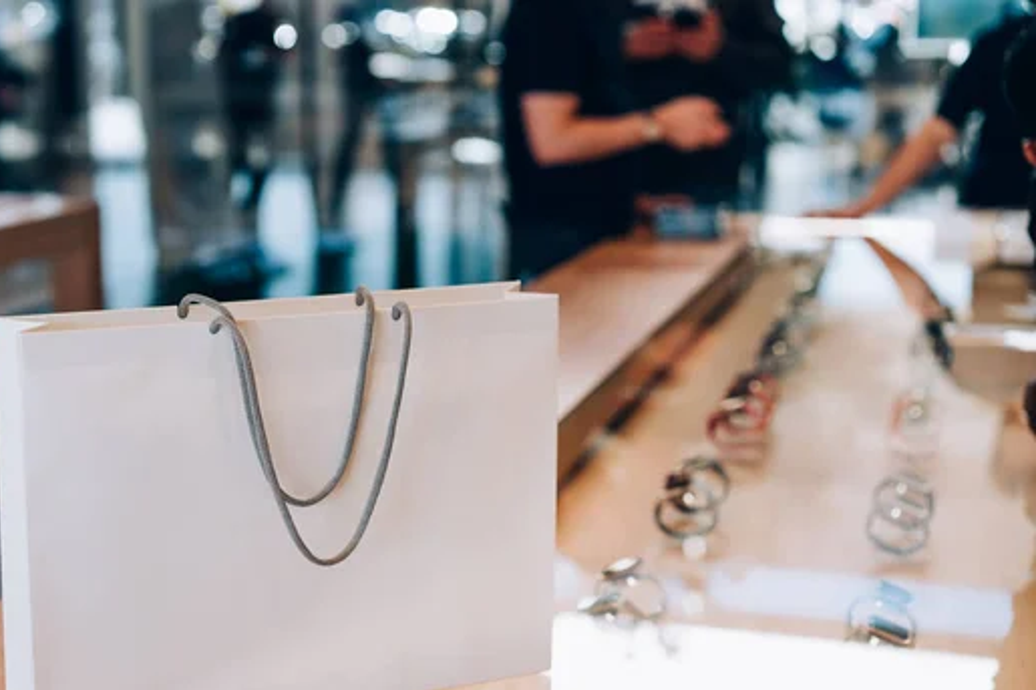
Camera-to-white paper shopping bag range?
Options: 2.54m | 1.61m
1.61m

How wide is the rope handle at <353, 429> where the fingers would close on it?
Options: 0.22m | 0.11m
0.11m

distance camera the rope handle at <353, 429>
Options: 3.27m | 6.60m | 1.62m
1.62m

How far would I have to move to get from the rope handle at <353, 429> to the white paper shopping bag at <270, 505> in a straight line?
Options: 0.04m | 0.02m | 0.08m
0.08m

